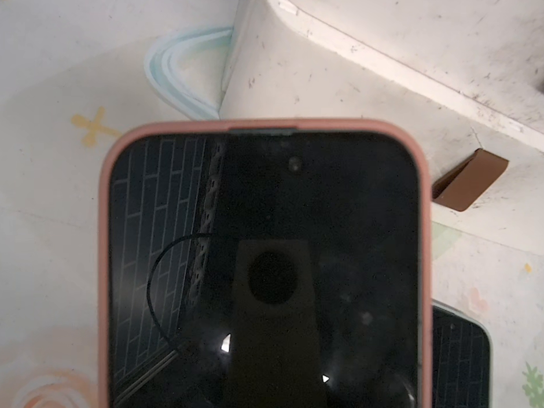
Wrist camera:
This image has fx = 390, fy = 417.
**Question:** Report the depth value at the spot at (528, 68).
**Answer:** About 17.8 centimetres.

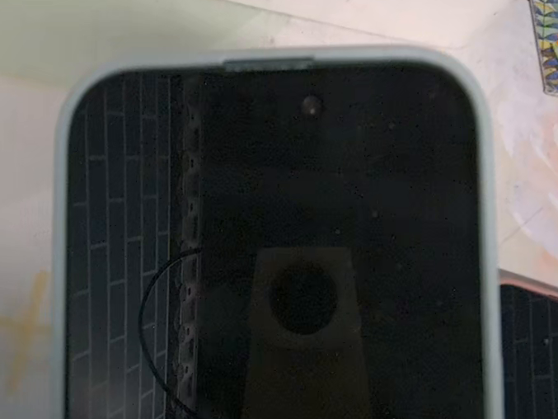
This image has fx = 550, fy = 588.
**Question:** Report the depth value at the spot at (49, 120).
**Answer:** About 17.1 centimetres.

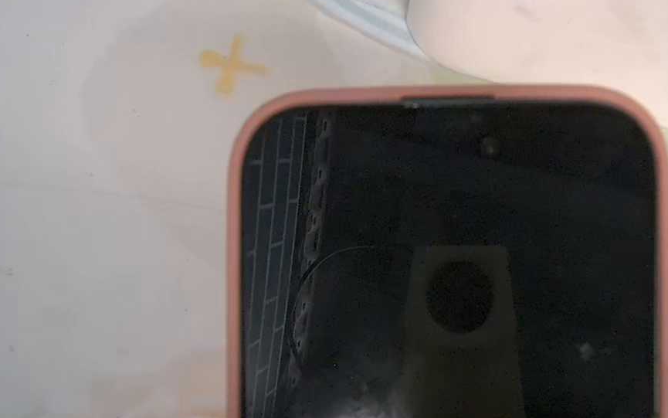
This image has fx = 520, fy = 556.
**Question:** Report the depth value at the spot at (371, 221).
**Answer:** About 8.9 centimetres.

